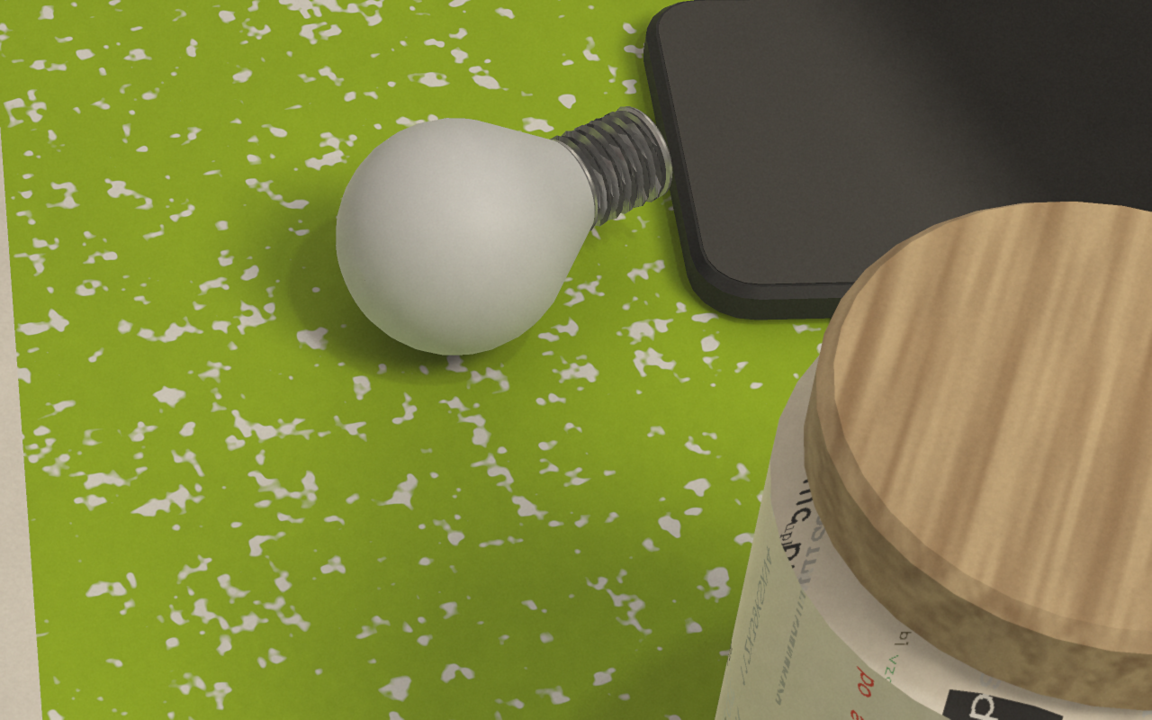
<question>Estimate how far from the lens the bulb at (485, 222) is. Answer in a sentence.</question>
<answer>Looking through the camera, the bulb at (485, 222) is about 61.0 cm away.</answer>
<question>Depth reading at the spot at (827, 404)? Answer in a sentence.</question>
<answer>Measured from the camera, the spot at (827, 404) is 48.7 cm away.</answer>
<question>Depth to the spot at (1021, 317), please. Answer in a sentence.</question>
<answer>The z-distance from the camera to the spot at (1021, 317) is 50.0 cm.</answer>
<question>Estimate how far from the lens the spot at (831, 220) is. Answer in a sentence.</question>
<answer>Measured from the camera, the spot at (831, 220) is 65.6 cm away.</answer>
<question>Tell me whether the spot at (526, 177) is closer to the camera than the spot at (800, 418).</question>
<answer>no</answer>
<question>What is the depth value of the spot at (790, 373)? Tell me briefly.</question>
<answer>The camera depth at the spot at (790, 373) is 64.2 cm.</answer>
